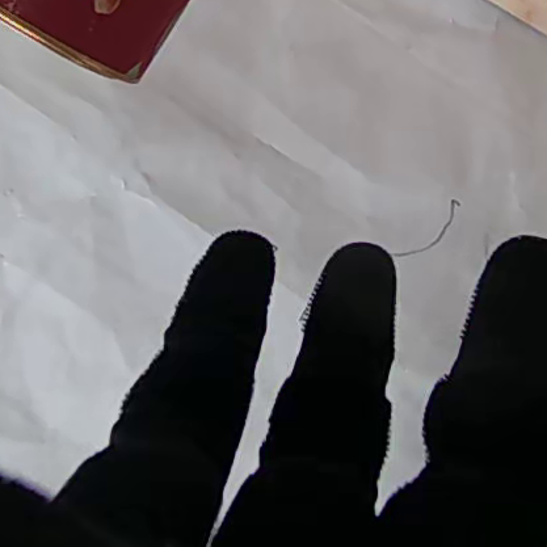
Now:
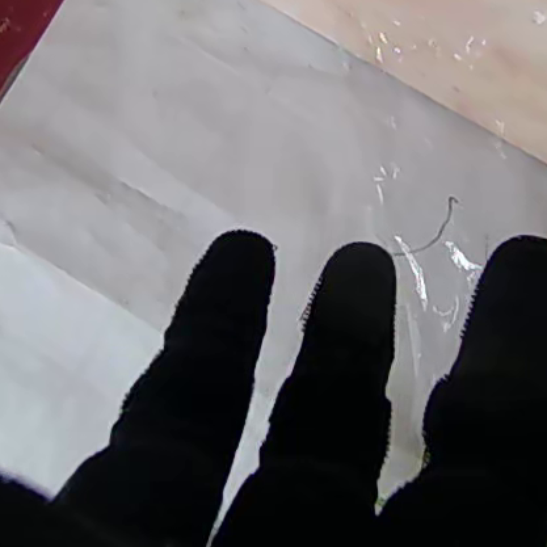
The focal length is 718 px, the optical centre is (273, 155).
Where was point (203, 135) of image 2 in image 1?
[342, 92]
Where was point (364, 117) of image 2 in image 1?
[514, 78]
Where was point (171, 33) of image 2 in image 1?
out of view
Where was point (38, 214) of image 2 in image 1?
[172, 167]
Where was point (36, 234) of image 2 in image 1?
[169, 187]
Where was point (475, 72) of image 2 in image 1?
out of view
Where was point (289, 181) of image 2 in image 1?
[430, 144]
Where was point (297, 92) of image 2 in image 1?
[442, 49]
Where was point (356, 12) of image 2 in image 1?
out of view
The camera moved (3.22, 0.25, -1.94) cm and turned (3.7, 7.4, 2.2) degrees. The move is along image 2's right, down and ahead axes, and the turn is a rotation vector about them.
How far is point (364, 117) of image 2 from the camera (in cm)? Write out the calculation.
Same point in image 1: (514, 78)
Lens distortion: small
Corrected for the turn = (514, 78) rotated by (-3.7, -7.4, -2.2) degrees = (412, 119)
Disparity in x = 412 − 364 = 48 px
Pixels from centre = 412 − 273 = 139 px
Depth = (focal length × move right − pixels from centre × move ahead) / disparity = (718 × 3.22 − 139 × (-1.94)) / 48 = (2311.96 − (-269.66)) / 48 = 2581.62 / 48 = 53.8 cm
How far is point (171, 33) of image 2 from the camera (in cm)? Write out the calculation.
Same point in image 1: out of view, so can't triangulate
Depth ≈ 53.9 cm
